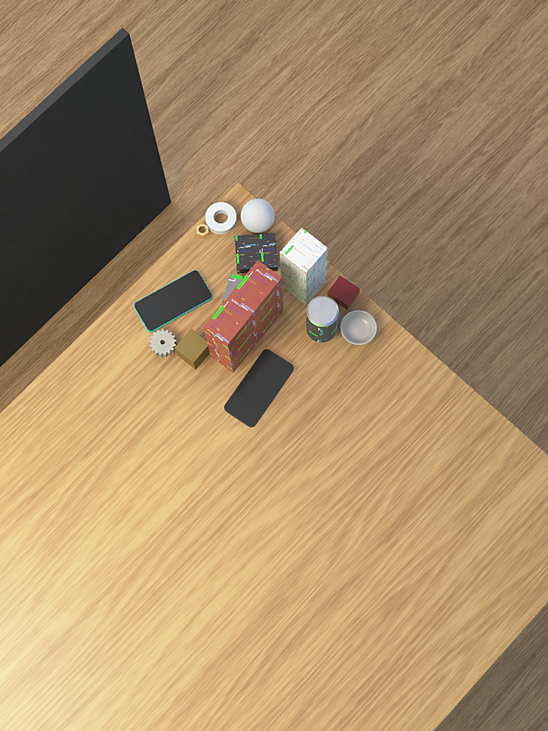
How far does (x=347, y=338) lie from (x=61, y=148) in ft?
2.432

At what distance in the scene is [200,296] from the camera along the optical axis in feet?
8.738

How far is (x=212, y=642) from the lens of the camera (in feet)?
8.129

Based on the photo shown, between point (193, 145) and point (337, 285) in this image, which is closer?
point (337, 285)

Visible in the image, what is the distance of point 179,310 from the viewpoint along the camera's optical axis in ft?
8.713

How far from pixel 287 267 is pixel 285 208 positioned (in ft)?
2.957

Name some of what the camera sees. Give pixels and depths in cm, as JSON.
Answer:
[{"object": "ball", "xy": [257, 215], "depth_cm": 264.4}, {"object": "box", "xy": [303, 265], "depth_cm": 247.1}]

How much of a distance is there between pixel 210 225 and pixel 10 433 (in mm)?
615

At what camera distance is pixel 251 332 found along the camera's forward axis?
8.298 feet

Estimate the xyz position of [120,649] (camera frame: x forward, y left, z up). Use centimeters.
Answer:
(247.7, 30.5, -56.6)

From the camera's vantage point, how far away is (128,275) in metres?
3.357

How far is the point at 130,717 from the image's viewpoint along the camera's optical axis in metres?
2.442

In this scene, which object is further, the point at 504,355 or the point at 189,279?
the point at 504,355

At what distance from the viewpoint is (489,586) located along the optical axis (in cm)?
249.7

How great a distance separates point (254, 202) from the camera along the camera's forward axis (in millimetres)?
2655

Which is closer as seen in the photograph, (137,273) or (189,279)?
(189,279)

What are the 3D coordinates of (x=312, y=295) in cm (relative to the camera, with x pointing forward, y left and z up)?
(265.6, -8.2, 14.9)

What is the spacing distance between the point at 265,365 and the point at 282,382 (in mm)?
52
